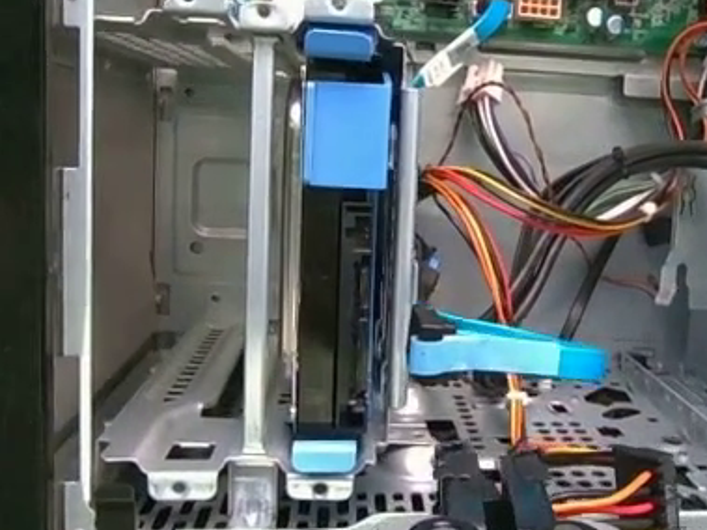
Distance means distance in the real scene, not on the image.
Q1. Please compute the straight-line distance between the spot at 500,247 and the spot at 390,265.
A1. 15.4 centimeters

Q2. Is the spot at 28,202 nearer to the point the photo was taken from than the spot at 558,290? (yes/no)
A2. yes

Q3. Does the camera see the spot at 390,265 at a greater distance than the spot at 500,247? (yes/no)
A3. no

Q4. How far from the camera would you say the spot at 553,239 is?
A4. 29.1 centimeters

Q5. How far from the camera would you say the spot at 592,129 is?
A5. 33.6 centimeters

